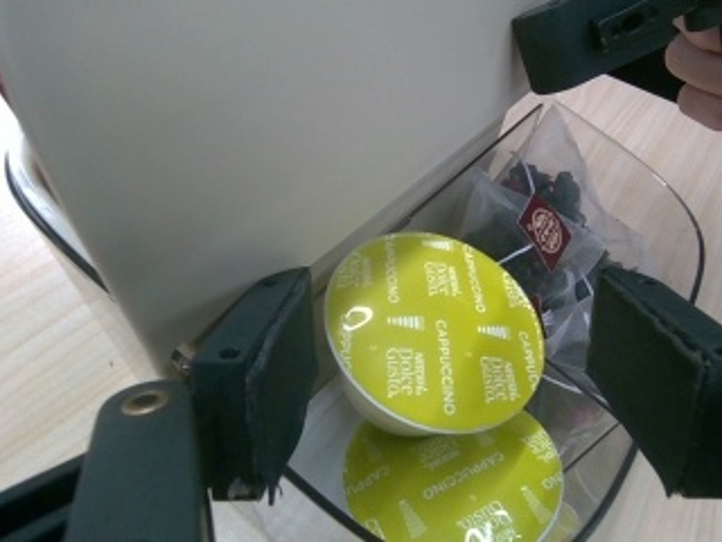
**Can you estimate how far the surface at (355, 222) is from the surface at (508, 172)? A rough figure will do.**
8 cm

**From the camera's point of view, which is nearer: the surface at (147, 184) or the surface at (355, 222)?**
the surface at (147, 184)

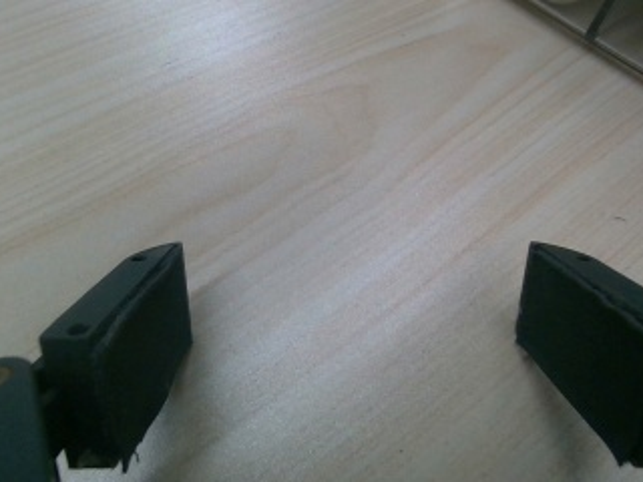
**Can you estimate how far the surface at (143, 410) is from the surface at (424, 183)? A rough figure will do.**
9 cm

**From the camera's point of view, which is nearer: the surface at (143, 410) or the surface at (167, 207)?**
the surface at (143, 410)

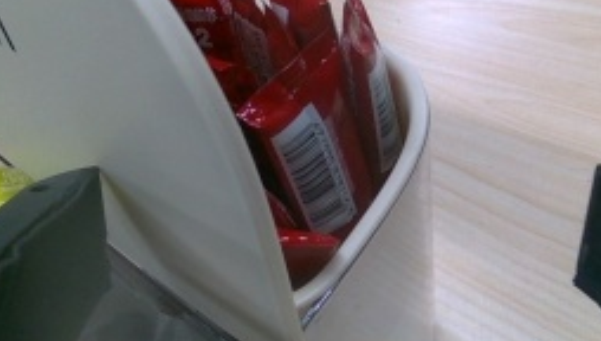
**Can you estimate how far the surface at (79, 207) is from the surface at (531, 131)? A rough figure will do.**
25 cm

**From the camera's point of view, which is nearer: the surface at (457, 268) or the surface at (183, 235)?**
the surface at (183, 235)

